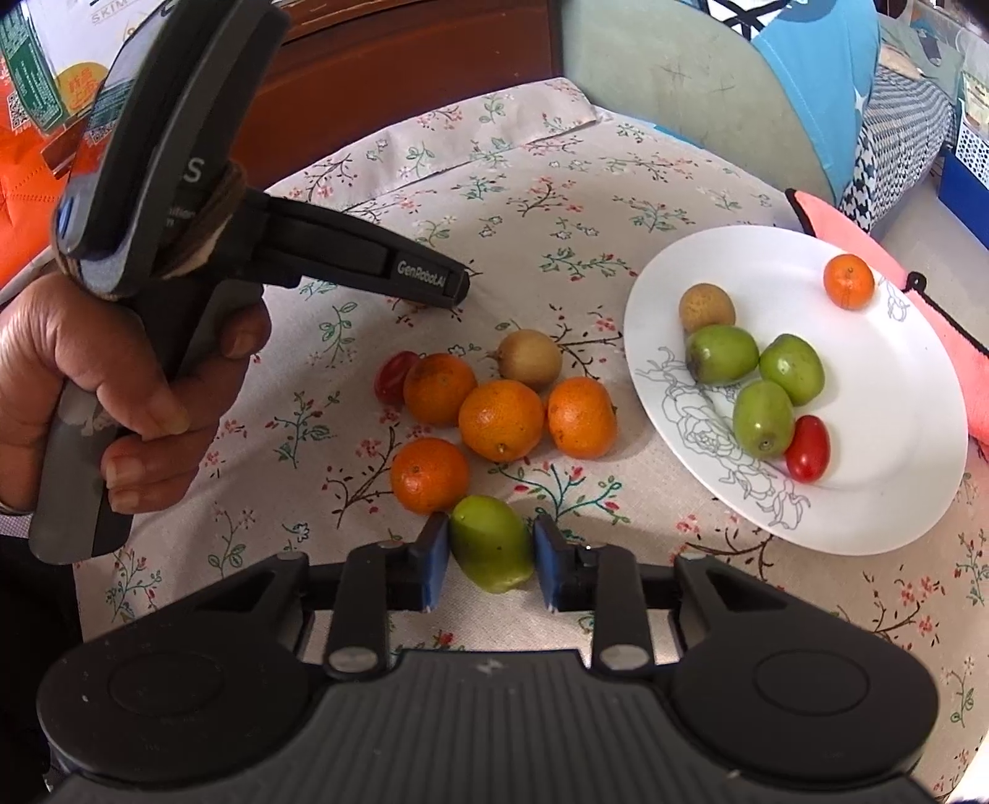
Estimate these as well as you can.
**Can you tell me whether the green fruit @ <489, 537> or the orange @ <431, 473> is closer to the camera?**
the green fruit

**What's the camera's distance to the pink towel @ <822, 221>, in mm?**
approximately 229 millimetres

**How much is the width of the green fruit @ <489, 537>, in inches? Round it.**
approximately 1 inch

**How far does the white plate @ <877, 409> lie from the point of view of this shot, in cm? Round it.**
approximately 17 centimetres

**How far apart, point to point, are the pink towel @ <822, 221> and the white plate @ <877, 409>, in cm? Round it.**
approximately 14 centimetres

